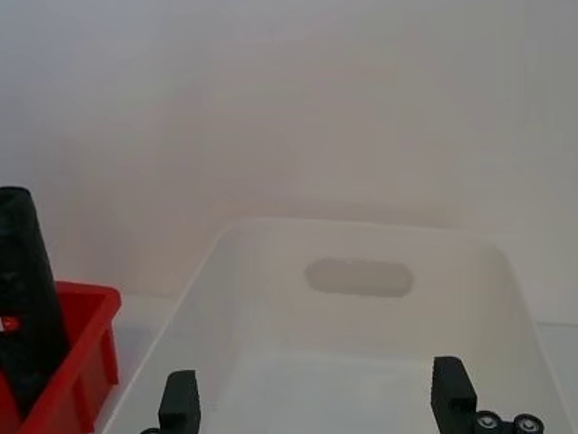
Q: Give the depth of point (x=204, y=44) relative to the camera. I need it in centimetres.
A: 42.6
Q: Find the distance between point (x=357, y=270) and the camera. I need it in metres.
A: 0.422
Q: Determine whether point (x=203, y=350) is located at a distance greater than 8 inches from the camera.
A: yep
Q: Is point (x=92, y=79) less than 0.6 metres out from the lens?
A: yep
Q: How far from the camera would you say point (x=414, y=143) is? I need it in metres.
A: 0.440
